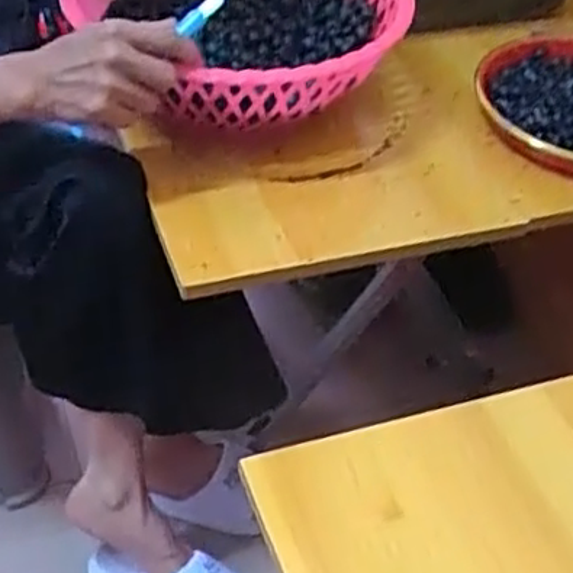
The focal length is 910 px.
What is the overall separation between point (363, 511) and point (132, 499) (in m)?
0.42

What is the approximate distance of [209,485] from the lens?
109.2 cm

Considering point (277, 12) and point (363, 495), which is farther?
point (277, 12)

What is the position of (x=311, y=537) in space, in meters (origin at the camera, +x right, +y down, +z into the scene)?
(0.015, 0.151, 0.540)

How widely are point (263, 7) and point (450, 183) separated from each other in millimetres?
263

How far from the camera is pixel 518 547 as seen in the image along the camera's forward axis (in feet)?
1.71

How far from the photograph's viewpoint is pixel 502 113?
0.88 metres

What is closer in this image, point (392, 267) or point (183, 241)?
point (183, 241)

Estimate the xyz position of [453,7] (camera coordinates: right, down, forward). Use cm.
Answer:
(18.8, -31.4, 105.1)

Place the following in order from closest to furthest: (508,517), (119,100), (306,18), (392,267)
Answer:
(508,517) < (119,100) < (306,18) < (392,267)

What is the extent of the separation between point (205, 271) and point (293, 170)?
5.96 inches

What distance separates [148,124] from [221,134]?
0.08 metres

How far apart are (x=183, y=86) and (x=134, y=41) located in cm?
5.4

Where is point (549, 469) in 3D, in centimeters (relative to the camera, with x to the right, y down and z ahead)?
(15.4, 10.8, 53.5)

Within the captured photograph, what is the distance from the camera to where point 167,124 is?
0.78 m

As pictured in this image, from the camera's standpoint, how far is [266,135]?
84.0cm

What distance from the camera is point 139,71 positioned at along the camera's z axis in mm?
705

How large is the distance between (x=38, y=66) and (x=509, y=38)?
526 millimetres

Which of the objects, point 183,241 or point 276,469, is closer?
point 276,469

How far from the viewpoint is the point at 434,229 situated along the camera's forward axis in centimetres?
75.0

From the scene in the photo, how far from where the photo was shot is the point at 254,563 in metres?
1.01

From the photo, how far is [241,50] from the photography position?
836 mm

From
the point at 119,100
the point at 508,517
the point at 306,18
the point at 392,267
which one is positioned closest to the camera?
the point at 508,517
